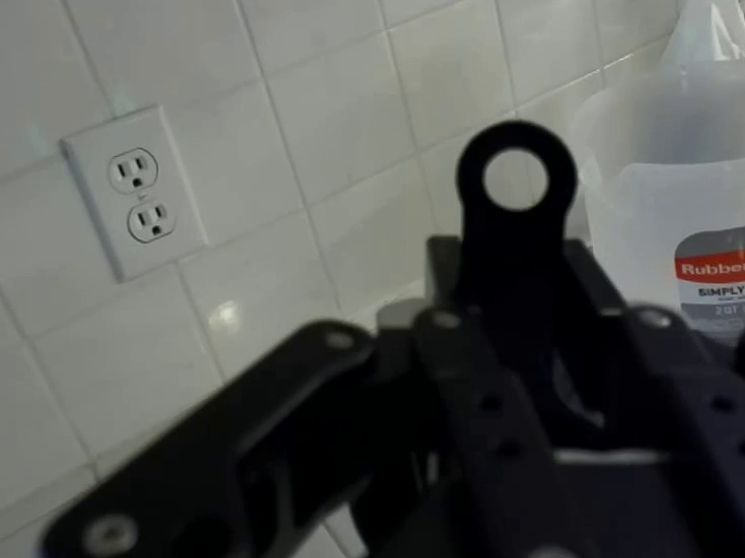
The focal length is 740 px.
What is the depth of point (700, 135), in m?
0.425
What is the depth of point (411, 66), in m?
0.620
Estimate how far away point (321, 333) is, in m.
0.120
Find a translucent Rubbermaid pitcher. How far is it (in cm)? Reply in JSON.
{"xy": [709, 142], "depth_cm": 42.5}
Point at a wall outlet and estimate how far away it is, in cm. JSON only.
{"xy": [123, 157], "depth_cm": 51.4}
